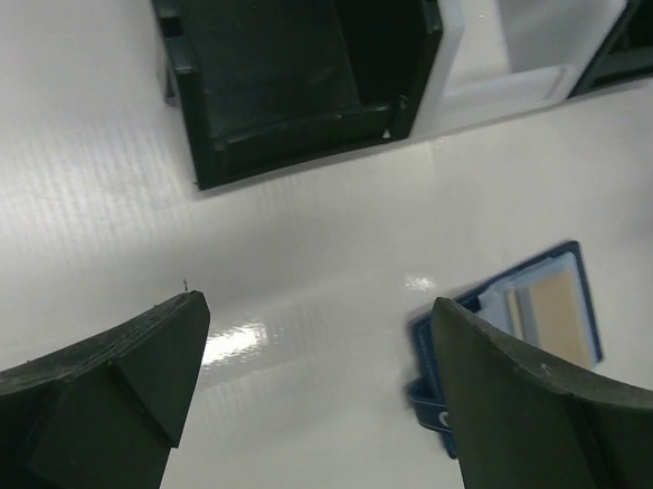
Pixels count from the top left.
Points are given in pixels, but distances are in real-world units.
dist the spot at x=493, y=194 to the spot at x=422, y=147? about 0.065 meters
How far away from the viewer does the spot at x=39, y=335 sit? about 0.217 meters
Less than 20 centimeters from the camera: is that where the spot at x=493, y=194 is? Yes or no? no
